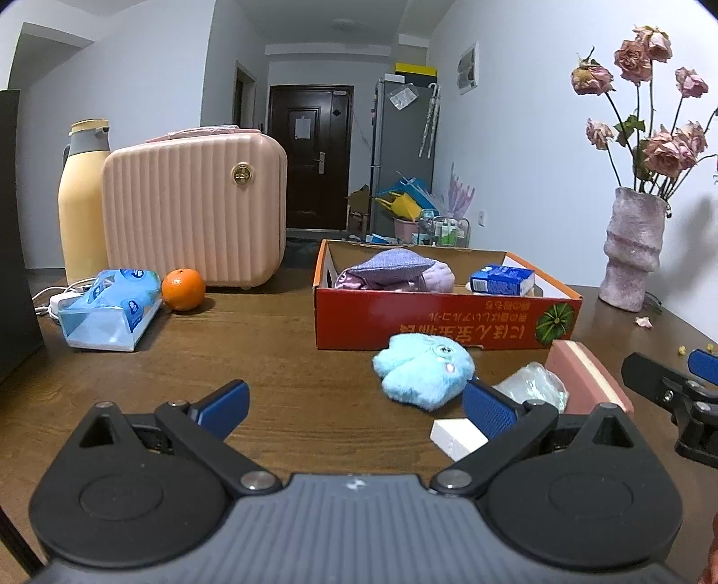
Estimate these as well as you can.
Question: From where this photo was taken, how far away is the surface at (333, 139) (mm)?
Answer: Approximately 4372 mm

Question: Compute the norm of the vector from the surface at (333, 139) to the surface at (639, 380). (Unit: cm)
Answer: Approximately 485.8 cm

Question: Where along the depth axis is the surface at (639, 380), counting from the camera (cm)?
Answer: Approximately 12.3 cm

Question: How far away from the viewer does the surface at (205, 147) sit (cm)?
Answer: Approximately 40.4 cm

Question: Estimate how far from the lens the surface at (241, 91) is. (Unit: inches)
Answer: Approximately 129.9 in

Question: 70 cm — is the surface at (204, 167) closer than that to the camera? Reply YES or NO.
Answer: YES

